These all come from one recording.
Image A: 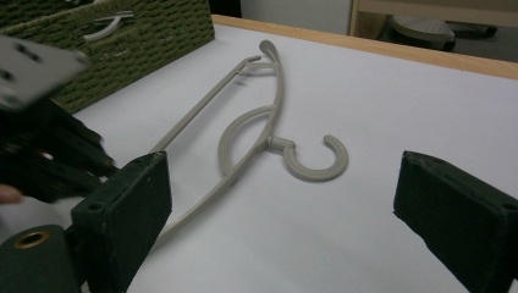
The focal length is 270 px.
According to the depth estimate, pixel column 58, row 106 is 20cm from the camera.
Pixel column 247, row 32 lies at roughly 54cm from the camera.
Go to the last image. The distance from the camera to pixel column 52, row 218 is 25cm.
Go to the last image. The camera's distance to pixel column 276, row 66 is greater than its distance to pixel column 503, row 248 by 34cm.
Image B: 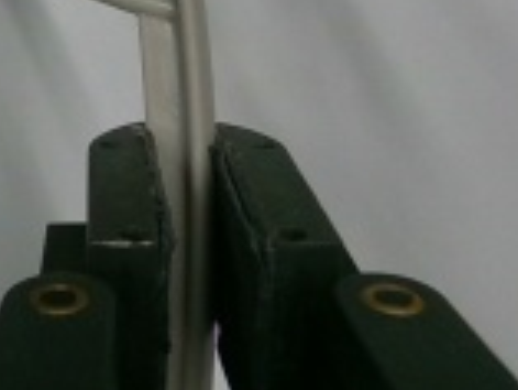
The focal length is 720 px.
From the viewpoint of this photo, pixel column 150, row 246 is 7cm away.
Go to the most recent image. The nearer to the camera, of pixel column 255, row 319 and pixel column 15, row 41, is pixel column 255, row 319.
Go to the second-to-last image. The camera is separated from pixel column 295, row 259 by 20cm.
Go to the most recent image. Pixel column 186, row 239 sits 9cm from the camera.
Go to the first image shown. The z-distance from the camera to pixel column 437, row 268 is 18cm.
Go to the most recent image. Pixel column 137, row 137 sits 10cm from the camera.
